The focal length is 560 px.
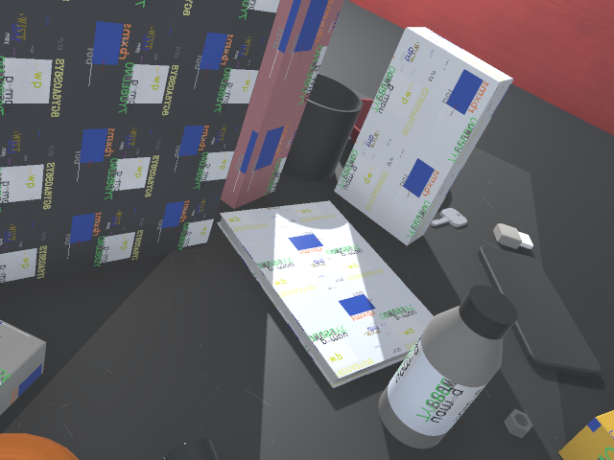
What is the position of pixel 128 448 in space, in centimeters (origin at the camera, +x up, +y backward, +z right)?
(-11.3, -29.3, -9.1)

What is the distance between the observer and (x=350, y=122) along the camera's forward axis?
538mm

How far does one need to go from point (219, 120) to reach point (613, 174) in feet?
2.66

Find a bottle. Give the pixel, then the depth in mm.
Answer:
(447, 368), 311 mm

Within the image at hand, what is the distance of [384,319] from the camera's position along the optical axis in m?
0.42

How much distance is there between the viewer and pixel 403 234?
0.53 m

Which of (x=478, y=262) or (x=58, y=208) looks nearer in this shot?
(x=58, y=208)

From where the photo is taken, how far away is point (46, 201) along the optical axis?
12.81 inches

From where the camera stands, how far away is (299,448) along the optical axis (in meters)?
0.32

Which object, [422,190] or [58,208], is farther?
[422,190]

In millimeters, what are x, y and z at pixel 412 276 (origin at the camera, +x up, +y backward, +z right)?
(-42, -494, 95)

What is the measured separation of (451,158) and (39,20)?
1.076 ft

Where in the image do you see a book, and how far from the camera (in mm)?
(328, 287), 428 mm

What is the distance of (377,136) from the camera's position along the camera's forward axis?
51.4 cm

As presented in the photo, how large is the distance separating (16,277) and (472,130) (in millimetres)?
350

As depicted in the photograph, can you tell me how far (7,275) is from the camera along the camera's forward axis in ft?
1.13

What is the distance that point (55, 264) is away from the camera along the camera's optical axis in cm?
36.0

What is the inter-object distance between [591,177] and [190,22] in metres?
0.77

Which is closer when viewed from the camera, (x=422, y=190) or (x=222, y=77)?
(x=222, y=77)

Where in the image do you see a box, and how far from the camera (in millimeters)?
(419, 132), 486 millimeters

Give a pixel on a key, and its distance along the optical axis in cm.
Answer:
(450, 218), 59.6 cm
